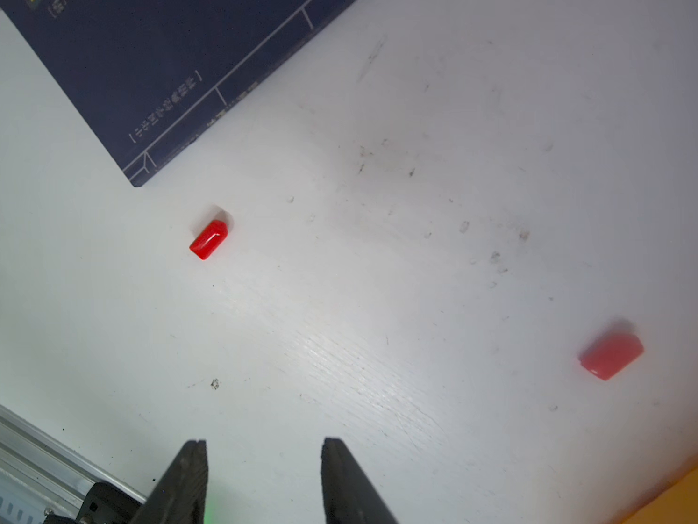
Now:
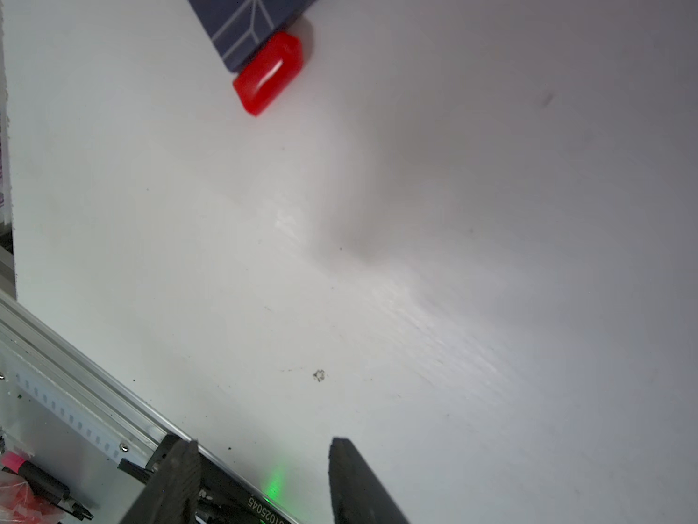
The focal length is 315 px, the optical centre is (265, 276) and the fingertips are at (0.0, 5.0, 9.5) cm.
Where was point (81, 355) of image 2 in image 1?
[11, 415]
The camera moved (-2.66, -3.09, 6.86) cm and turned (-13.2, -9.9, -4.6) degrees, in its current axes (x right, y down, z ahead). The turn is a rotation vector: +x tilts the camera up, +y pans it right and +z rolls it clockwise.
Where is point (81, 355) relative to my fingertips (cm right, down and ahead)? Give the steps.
Same point in image 1: (11, 415)
Lens distortion: small, but non-square pixels can throw off triangulation
Estimated depth ≈ 24.3 cm
Right of the camera ≈ -14.3 cm
Down from the camera ≈ 5.7 cm
Offset = (right, down, depth) − fingertips = (-14.3, 5.7, 24.3) − (0.0, 5.0, 9.5) = (-14.3, 0.7, 14.8) cm
Between the fingers? no
